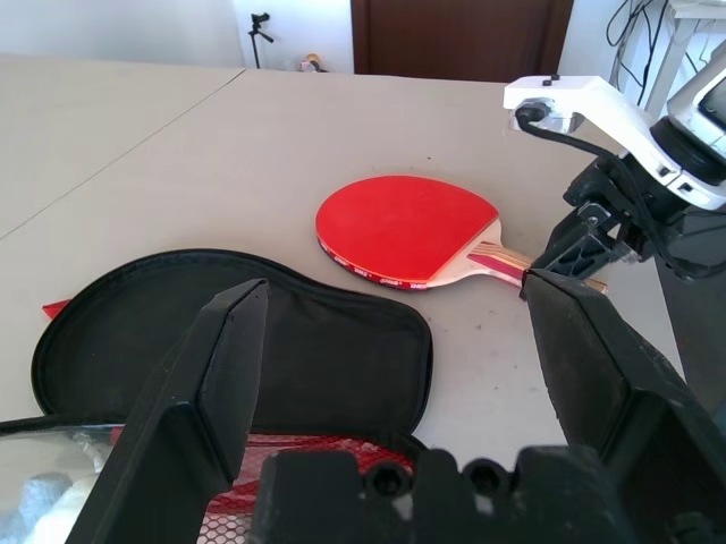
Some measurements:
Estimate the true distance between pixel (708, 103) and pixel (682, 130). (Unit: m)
0.016 m.
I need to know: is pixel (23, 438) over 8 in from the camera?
Yep.
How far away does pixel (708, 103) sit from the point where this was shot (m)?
0.233 m.
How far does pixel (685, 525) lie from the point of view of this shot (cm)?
6.0 cm.
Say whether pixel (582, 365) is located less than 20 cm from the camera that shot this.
Yep.
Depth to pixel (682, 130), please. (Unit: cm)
24.5 cm.
